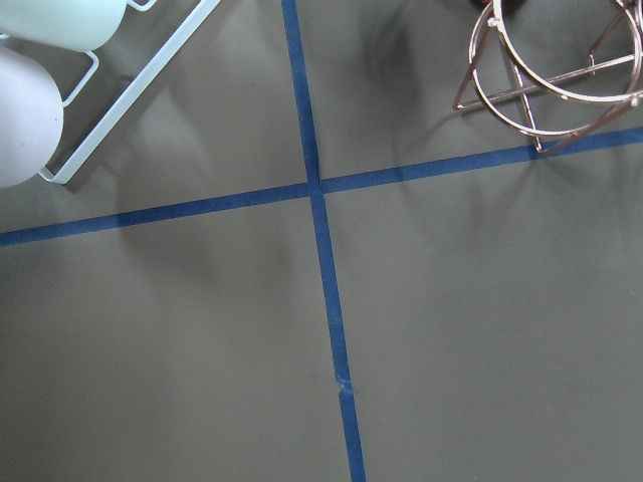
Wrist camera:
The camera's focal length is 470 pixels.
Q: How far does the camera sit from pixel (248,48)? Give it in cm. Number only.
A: 32.5
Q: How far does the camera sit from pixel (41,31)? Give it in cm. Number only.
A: 22.8
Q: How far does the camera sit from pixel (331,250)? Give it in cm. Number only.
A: 31.6
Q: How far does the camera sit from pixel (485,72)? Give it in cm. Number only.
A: 30.4
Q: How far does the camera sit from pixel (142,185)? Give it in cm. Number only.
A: 33.3
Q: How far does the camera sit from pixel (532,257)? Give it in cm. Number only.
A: 30.0
